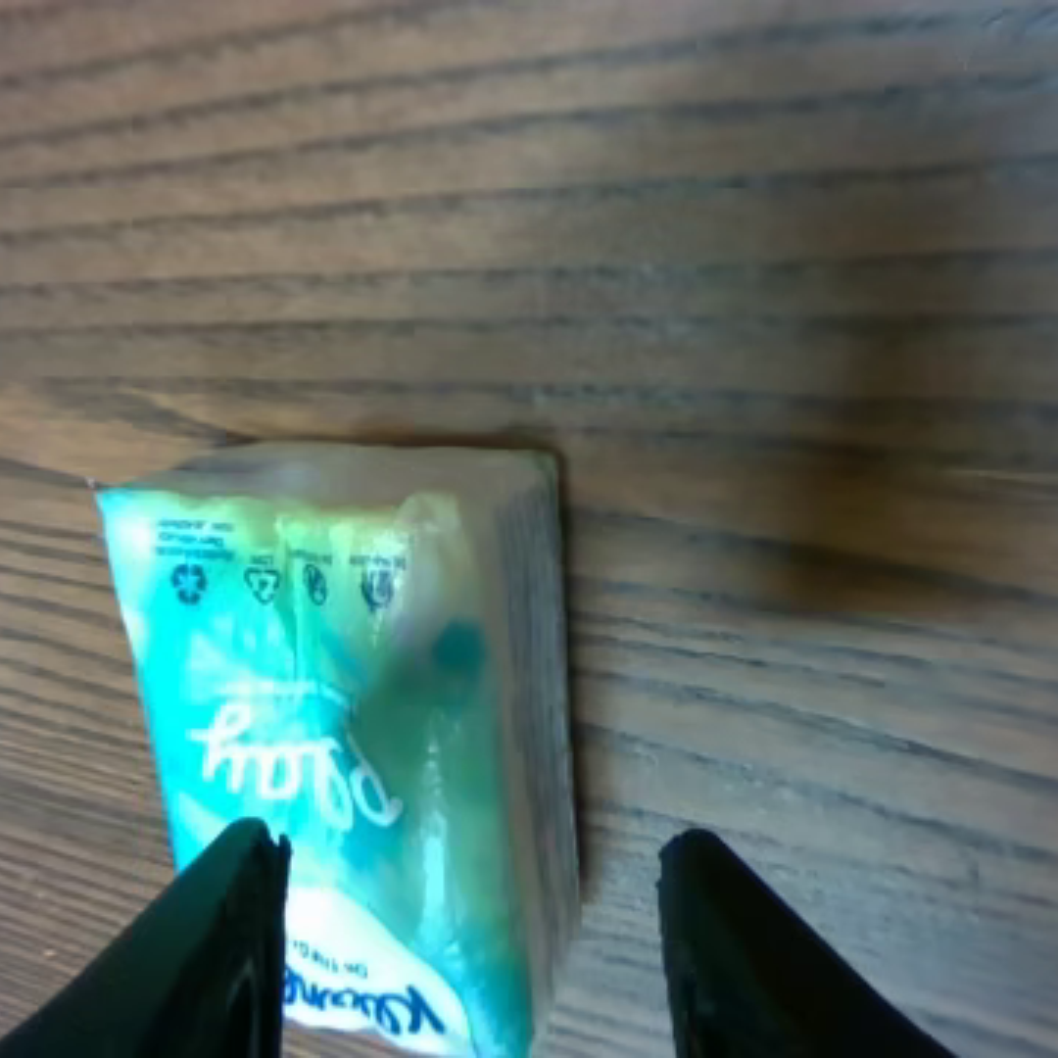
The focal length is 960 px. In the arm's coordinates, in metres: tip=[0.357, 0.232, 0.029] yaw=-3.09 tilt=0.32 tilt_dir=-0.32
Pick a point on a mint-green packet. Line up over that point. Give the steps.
Mint-green packet: at (336, 571)
Spot straight below the gripper: (544, 779)
Error right in the picture ≈ -0.021 m
Error up in the picture ≈ 0.027 m
Picture right, in the arm's axes = (cos(yaw), sin(yaw)) = (cos(-3.09), sin(-3.09)) = (-0.999, -0.052)
Picture up, in the arm's axes = (-sin(yaw), cos(yaw)) = (0.052, -0.999)
Move = error right · picture right + error up · picture up = -0.021 · (-0.999, -0.052) + 0.027 · (0.052, -0.999) = (0.022, -0.026) m
Goal = tip + move = (0.357, 0.232) + (0.022, -0.026) = (0.379, 0.206) m
Distance to move = √(0.022² + (-0.026)²) = 0.034 m
Lined up before the move (within 0.02 m)? 0.034 ≥ 0.02, so no
